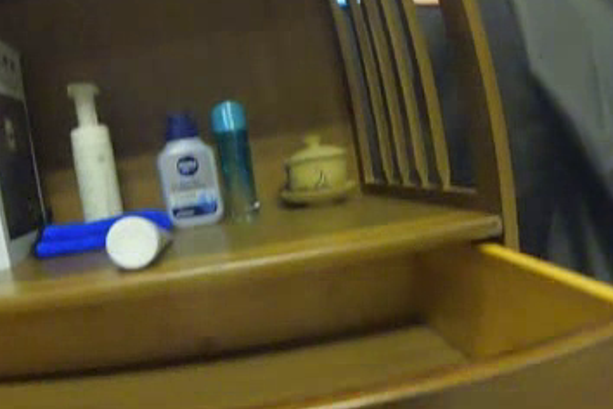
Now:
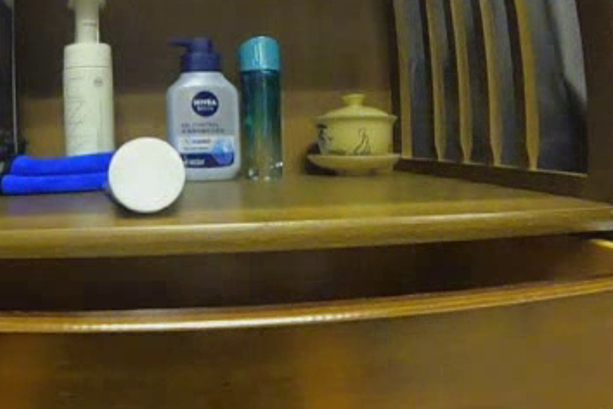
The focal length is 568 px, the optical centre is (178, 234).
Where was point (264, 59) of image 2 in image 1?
[231, 121]
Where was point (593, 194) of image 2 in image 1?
[482, 206]
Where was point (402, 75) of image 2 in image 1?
[356, 108]
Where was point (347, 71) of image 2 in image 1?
[309, 111]
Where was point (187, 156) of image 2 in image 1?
[178, 212]
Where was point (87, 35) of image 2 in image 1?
[87, 120]
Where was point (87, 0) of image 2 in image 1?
[82, 91]
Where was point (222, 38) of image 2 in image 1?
[196, 107]
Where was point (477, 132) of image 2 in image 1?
[409, 157]
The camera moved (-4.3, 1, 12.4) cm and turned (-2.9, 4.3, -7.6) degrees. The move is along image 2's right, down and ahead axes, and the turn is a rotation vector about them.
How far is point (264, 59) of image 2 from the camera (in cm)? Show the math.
Same point in image 1: (231, 121)
Lens distortion: too large to triangulate
Estimated depth ≈ 47.2 cm
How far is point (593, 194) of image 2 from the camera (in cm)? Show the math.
Same point in image 1: (482, 206)
Lens distortion: too large to triangulate
Estimated depth ≈ 26.7 cm
